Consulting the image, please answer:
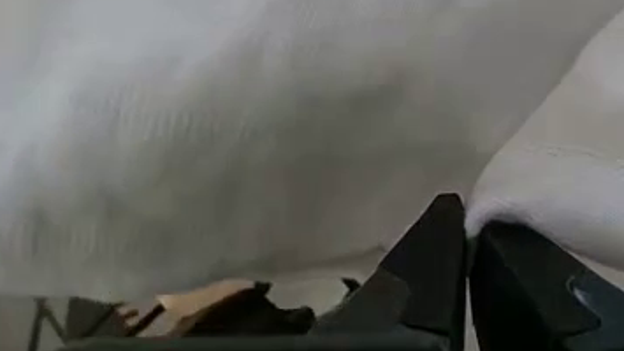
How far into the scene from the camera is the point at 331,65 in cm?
10.4

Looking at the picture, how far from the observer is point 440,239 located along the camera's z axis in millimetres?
83

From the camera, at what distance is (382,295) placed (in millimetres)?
68

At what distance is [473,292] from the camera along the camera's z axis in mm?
91

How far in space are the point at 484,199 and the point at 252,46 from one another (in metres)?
0.049

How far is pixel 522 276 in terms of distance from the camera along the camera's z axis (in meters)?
0.070

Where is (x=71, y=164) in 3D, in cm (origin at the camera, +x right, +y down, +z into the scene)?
(-4.3, -0.2, 11.3)

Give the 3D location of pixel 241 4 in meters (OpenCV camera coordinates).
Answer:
(-0.012, -0.030, 0.101)

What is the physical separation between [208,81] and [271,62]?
0.012 metres

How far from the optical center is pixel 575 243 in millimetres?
87

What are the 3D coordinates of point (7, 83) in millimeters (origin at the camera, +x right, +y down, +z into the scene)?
(-56, -18, 115)

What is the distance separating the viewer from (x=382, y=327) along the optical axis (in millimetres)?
61

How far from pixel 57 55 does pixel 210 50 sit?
3.0 centimetres

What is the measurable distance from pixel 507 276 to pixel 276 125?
0.054 meters

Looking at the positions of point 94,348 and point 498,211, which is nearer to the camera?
point 94,348

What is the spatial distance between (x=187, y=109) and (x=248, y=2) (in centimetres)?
2.2

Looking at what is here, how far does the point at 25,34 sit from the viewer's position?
11.3 cm

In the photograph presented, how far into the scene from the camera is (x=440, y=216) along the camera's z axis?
9.3cm

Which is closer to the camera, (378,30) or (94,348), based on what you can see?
(94,348)

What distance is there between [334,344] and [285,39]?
2.91 inches
